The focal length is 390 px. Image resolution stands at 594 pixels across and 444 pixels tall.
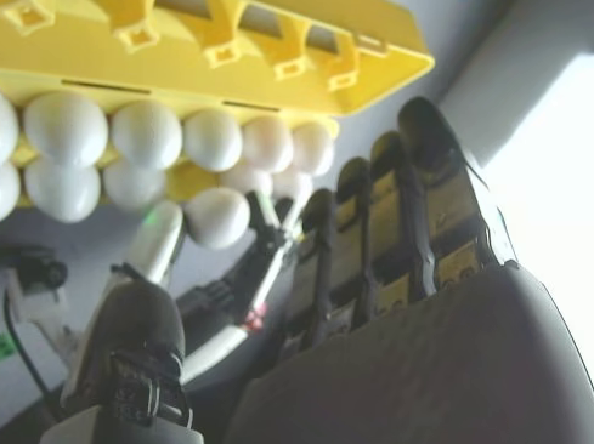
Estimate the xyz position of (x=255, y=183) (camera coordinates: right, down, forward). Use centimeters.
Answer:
(-3.0, -2.8, 29.3)

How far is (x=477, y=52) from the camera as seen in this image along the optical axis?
374 mm

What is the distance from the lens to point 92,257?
0.34 m

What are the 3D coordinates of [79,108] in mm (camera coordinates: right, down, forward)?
(-106, -55, 202)

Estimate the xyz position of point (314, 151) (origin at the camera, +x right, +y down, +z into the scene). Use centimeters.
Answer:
(1.3, -5.2, 29.8)

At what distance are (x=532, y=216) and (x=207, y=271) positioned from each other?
338 millimetres

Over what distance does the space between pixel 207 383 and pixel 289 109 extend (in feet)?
1.98

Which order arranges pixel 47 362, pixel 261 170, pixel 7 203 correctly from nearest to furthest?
1. pixel 7 203
2. pixel 261 170
3. pixel 47 362

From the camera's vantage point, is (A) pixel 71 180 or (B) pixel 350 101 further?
(B) pixel 350 101

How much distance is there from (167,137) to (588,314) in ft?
1.28

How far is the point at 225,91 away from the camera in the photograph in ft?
0.80

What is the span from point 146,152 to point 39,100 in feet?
0.17

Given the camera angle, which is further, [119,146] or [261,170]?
[261,170]

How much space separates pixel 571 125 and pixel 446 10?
5.41 inches

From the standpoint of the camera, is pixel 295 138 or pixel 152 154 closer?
pixel 152 154

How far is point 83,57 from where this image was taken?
0.20 m

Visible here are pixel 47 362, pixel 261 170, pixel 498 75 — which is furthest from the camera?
pixel 47 362

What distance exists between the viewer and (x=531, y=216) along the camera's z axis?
0.37 m

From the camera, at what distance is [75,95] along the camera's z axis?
20.3 cm

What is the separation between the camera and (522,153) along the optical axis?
35.2cm

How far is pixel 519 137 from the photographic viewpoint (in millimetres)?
348

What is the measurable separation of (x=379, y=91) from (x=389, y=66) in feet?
0.06

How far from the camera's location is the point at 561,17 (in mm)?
308
